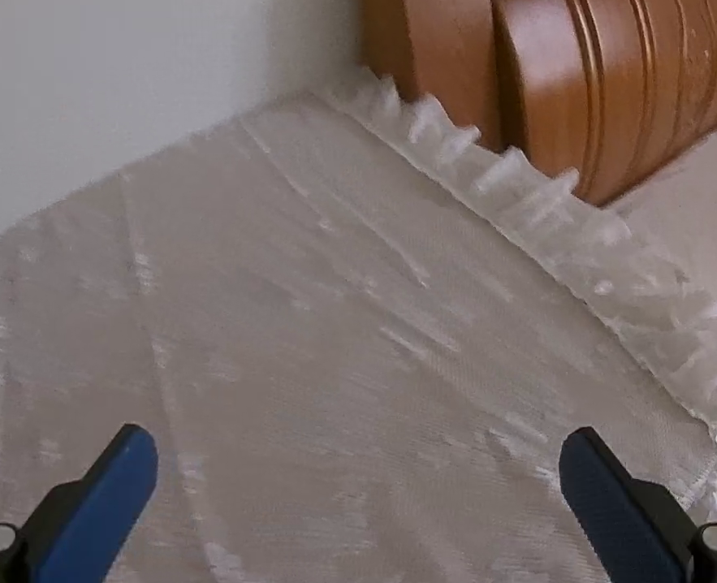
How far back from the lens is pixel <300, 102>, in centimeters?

Around 58.6 cm.

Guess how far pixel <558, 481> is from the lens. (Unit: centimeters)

About 25.9 cm from the camera.

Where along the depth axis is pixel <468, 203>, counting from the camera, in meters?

That's 0.427 m.

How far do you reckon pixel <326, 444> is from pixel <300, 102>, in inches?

approx 17.4 in

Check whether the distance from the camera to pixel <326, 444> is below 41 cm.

yes

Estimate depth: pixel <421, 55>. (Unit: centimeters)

It's 52.6 cm away.

